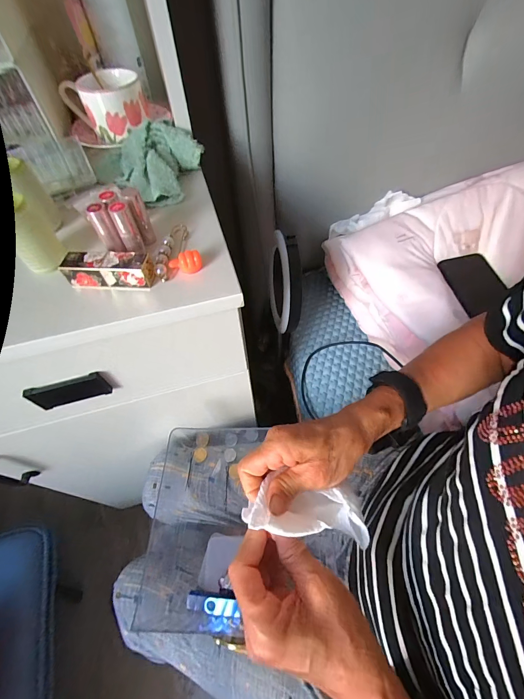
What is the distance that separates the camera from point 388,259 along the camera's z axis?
0.50 meters

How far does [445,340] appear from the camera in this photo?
0.34m

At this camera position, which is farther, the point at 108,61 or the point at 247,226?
the point at 247,226

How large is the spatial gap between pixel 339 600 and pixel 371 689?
1.75 inches

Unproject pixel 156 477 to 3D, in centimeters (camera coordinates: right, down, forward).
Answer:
(-15.5, 18.7, 46.4)

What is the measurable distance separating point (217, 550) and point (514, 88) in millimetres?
938

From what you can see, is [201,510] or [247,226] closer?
[201,510]

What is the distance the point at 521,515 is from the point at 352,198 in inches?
23.80

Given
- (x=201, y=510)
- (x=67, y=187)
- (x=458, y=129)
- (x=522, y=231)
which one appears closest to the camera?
(x=67, y=187)

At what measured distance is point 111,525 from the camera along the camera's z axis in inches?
34.83

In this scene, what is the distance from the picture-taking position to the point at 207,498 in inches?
17.52

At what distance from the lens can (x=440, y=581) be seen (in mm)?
219

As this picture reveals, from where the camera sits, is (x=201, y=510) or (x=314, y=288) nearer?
(x=201, y=510)

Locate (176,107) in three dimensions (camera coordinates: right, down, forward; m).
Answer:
(-0.102, -0.288, 0.366)

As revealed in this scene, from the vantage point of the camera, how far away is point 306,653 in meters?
0.20

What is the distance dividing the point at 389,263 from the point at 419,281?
53 mm

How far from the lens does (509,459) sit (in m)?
0.17

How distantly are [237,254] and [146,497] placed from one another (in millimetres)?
478

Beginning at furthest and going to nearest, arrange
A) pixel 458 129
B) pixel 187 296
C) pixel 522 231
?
1. pixel 458 129
2. pixel 522 231
3. pixel 187 296

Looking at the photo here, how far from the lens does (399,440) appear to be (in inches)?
13.09

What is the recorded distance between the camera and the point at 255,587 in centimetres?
21.5

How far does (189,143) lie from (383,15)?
0.24 metres

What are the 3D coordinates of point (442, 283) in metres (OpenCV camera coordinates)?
(0.280, -0.103, 0.479)
